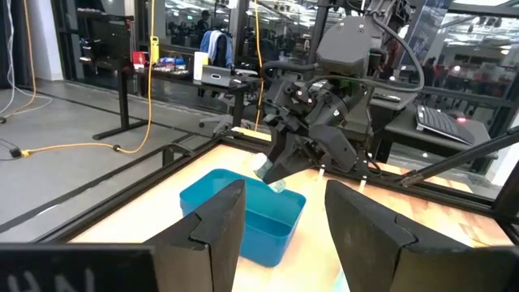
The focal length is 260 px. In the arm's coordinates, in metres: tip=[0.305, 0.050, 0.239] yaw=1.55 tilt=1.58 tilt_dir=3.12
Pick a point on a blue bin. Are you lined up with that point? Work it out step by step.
Blue bin: pixel (272, 208)
Where the gripper would land, going straight down: below the image
Offset right in the image ≈ 0.047 m
Offset up in the image ≈ 0.329 m
Image right, in the arm's axes = (cos(yaw), sin(yaw)) = (cos(1.55), sin(1.55)) = (0.021, 1.000)
Image up, in the arm's axes = (-sin(yaw), cos(yaw)) = (-1.000, 0.021)
Move = offset right × image right + offset up × image up = 0.047 × (0.021, 1.000) + 0.329 × (-1.000, 0.021) = (-0.328, 0.054) m
Target = tip + move = (0.305, 0.050) + (-0.328, 0.054) = (-0.023, 0.104) m
Length of the move = √((-0.328)² + 0.054²) = 0.332 m
Lined up (within 0.02 m)? 0.332 ≥ 0.02, so no
